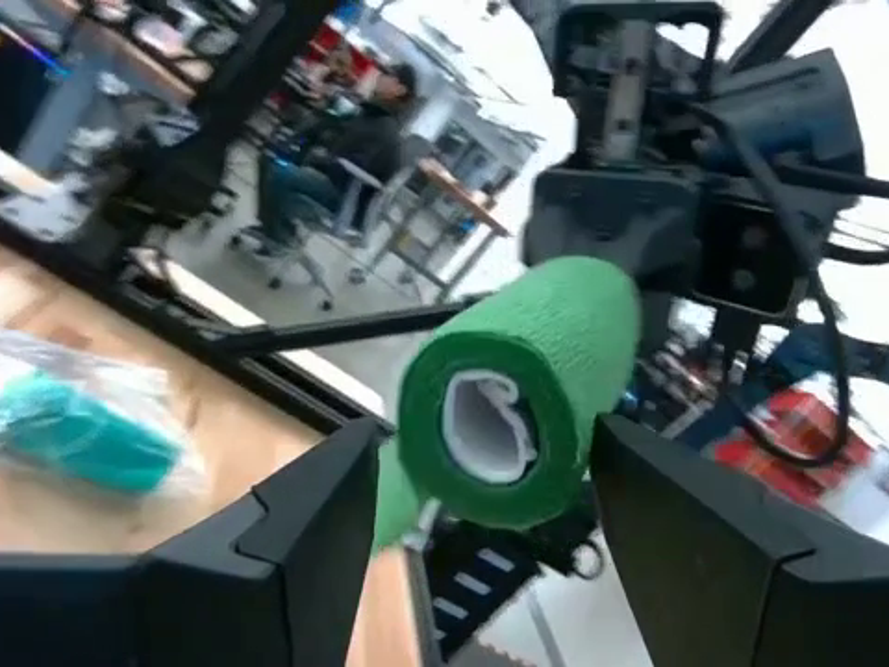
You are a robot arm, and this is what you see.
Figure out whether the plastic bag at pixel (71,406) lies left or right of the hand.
left
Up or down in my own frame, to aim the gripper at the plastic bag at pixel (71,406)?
down
